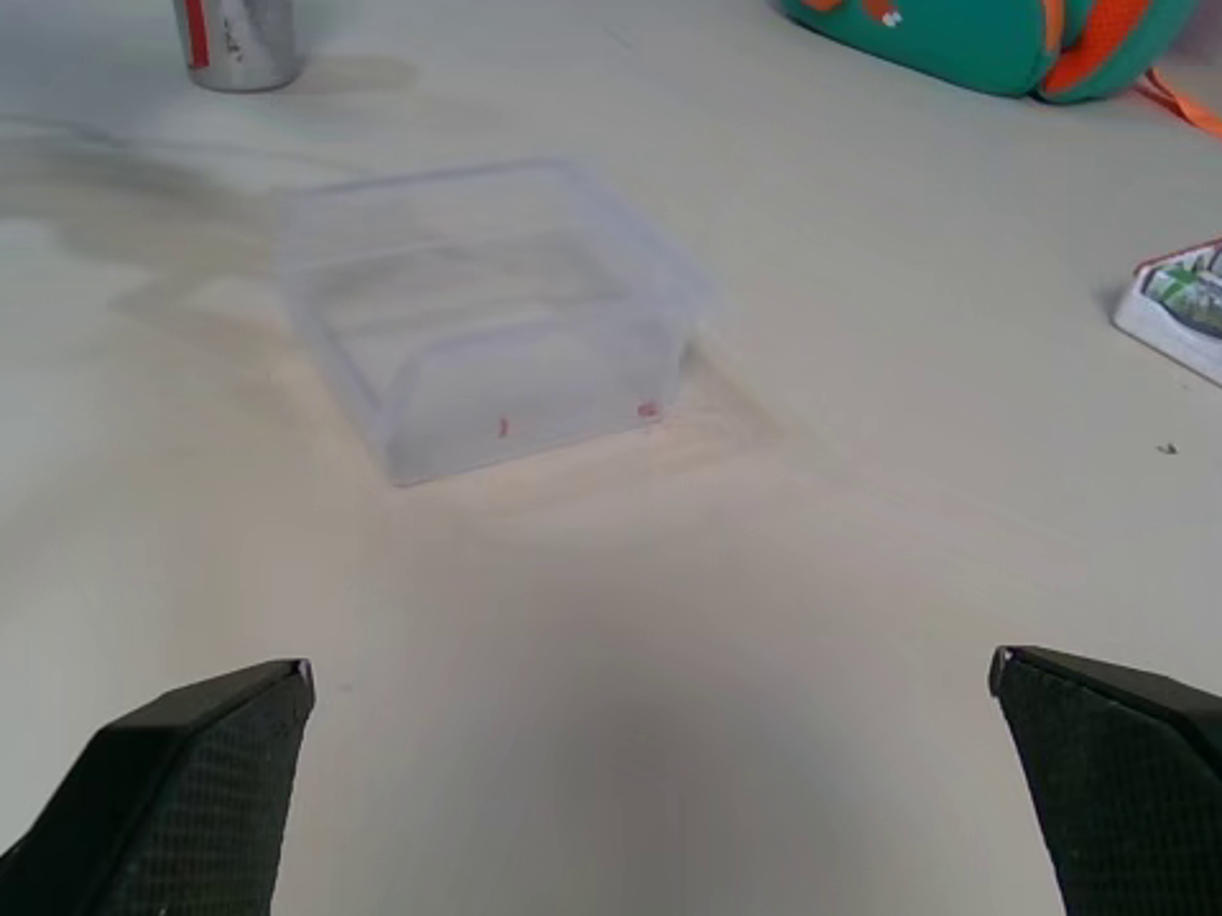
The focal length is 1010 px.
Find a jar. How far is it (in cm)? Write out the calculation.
Pixel: (235, 31)
Endpoints: (182, 39), (297, 39)
Size in the image = 297 − 182 = 115 px
True size ≈ 5.1 cm
Depth = focal length × true size / size in the image = 1010 × 5.1 / 115 = 44.8 cm
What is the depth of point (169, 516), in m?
0.257
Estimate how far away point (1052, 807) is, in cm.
9.2
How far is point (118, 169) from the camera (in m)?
0.396
